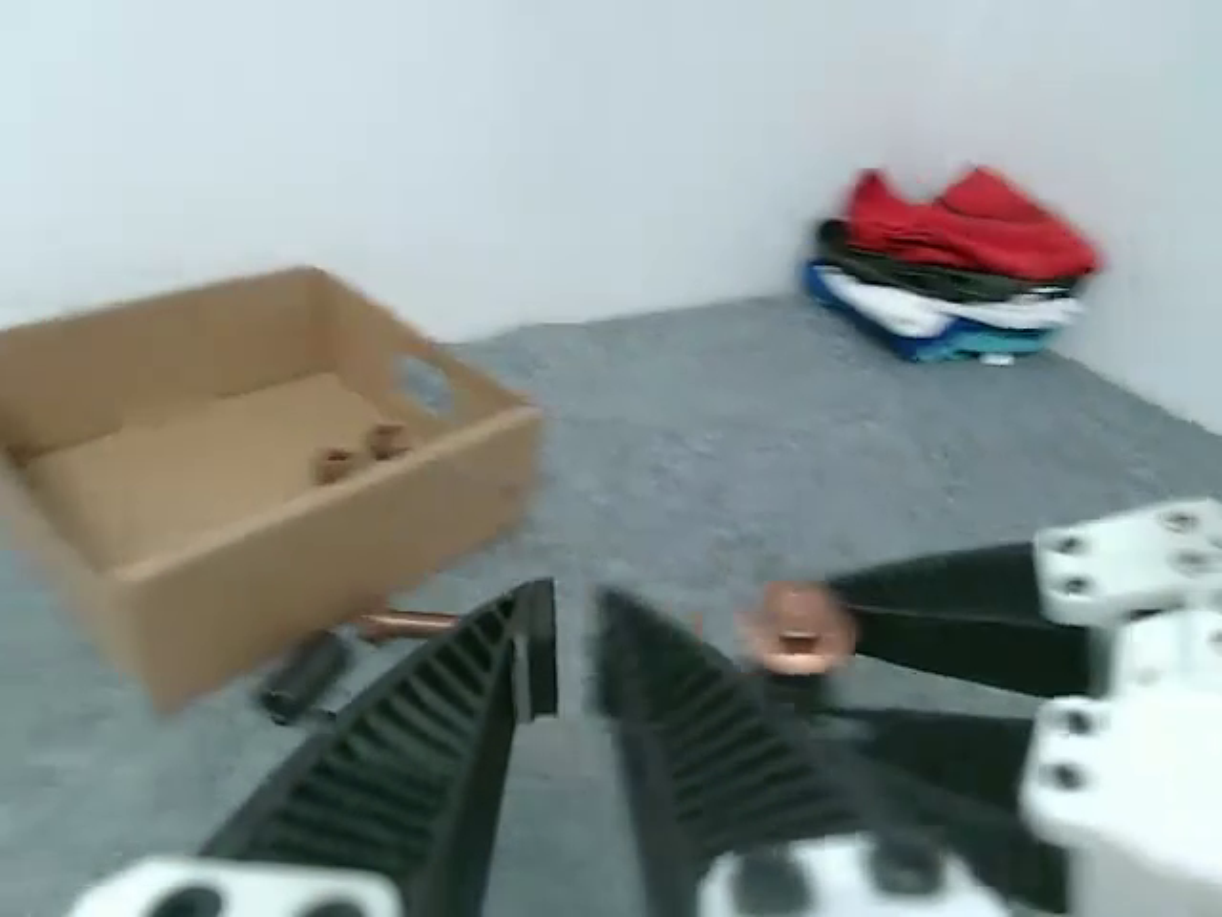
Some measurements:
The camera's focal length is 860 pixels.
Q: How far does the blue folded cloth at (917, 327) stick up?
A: ~1.8 inches.
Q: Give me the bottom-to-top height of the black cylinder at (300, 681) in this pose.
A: ~0.6 inches.
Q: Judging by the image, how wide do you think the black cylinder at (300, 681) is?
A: ~0.7 inches.
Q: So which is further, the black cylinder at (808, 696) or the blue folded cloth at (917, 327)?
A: The blue folded cloth.
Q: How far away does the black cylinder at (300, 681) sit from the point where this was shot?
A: ~12.4 inches.
